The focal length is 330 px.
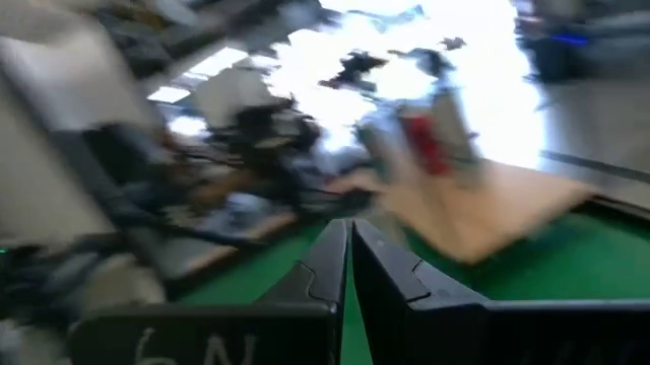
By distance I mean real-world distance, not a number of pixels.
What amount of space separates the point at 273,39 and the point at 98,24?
5.345 feet

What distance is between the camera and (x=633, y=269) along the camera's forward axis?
0.326 m

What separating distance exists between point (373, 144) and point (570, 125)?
2.140m

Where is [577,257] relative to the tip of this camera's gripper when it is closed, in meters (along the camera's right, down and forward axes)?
(0.271, 0.064, 0.256)

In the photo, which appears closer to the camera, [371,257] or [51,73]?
[371,257]

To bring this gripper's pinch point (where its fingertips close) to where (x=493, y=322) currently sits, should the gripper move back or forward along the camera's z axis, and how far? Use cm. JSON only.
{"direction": "back", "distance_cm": 7.3}

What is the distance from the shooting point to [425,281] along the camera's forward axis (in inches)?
2.59

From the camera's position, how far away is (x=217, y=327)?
33 mm

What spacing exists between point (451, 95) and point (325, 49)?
3371 millimetres

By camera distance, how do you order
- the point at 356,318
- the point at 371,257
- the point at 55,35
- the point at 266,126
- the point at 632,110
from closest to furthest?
the point at 371,257
the point at 356,318
the point at 266,126
the point at 632,110
the point at 55,35

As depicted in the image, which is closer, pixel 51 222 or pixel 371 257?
pixel 371 257

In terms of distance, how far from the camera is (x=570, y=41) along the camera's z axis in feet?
9.113

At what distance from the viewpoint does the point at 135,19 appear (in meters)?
3.058

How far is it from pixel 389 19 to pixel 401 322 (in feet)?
13.397

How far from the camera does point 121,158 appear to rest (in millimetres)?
2487

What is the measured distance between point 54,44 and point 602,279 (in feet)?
12.396

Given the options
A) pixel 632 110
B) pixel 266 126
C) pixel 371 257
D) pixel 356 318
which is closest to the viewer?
pixel 371 257

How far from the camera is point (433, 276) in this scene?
0.068 m

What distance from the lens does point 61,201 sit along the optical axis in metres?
2.381

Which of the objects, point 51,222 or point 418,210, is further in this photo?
point 51,222

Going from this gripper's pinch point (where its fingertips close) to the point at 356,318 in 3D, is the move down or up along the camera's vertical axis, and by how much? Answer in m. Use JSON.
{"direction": "down", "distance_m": 0.159}

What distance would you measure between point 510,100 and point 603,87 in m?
0.647

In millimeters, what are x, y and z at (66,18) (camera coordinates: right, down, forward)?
(-2218, -1412, 2804)

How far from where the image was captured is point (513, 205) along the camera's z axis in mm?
424

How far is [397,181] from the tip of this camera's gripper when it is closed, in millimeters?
553

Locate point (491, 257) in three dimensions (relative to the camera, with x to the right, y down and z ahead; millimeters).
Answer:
(208, 93, 412)

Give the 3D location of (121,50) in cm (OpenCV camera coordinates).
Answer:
(-188.1, -123.0, 302.1)
